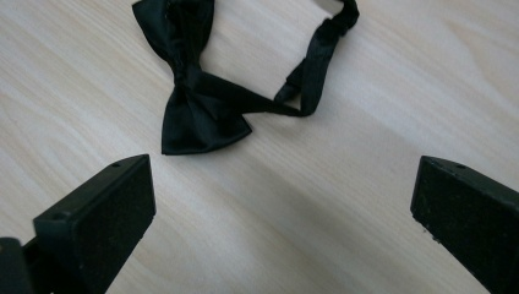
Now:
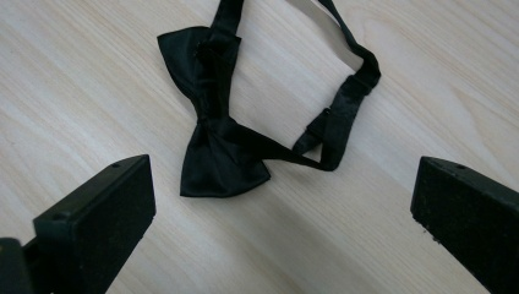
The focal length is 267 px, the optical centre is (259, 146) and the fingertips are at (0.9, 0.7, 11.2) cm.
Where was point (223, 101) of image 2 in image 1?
[191, 54]
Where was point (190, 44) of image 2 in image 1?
[163, 8]
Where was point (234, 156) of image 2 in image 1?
[213, 112]
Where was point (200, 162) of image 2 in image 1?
[179, 121]
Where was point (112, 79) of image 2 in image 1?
[97, 53]
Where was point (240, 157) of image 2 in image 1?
[219, 113]
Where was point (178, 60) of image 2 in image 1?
[153, 25]
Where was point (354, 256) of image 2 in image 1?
[344, 206]
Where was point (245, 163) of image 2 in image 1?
[224, 119]
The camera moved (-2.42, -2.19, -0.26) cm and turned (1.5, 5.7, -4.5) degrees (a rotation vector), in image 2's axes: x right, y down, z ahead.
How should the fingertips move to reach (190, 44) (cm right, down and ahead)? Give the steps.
Match in image 1: (163, 8)
Lens distortion: small
Corrected for the turn = (163, 8) rotated by (-1.5, -5.7, 4.5) degrees = (145, 3)
Parallax in x = 145 - 190 = -45 px
Pixels from centre = 145 - 259 = -114 px
Depth = (focal length · move right - pixels from centre · move ahead) / parallax = (267 · (-2.42) - (-114) · (-0.26)) / (-45) = (-646.14 - 29.64) / (-45) = -675.78 / (-45) = 15.0 cm
Right of the camera = (x - centre x) · depth / focal length = (190 - 259) · 15.0 / 267 = -3.9 cm
Down from the camera = (y - centre y) · depth / focal length = (44 - 146) · 15.0 / 267 = -5.7 cm
Offset = (right, down, depth) - fingertips = (-3.9, -5.7, 15.0) - (0.9, 0.7, 11.2) = (-4.8, -6.4, 3.8) cm
Between the fingers? no
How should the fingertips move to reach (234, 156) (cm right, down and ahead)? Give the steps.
Match in image 1: (213, 112)
Lens distortion: small
Corrected for the turn = (213, 112) rotated by (-1.5, -5.7, 4.5) degrees = (188, 114)
Parallax in x = 188 - 234 = -46 px
Pixels from centre = 188 - 259 = -71 px
Depth = (focal length · move right - pixels from centre · move ahead) / parallax = (267 · (-2.42) - (-71) · (-0.26)) / (-46) = (-646.14 - 18.46) / (-46) = -664.6 / (-46) = 14.4 cm
Right of the camera = (x - centre x) · depth / focal length = (234 - 259) · 14.4 / 267 = -1.3 cm
Down from the camera = (y - centre y) · depth / focal length = (156 - 146) · 14.4 / 267 = 0.5 cm
Offset = (right, down, depth) - fingertips = (-1.3, 0.5, 14.4) - (0.9, 0.7, 11.2) = (-2.2, -0.2, 3.2) cm
Between the fingers? no
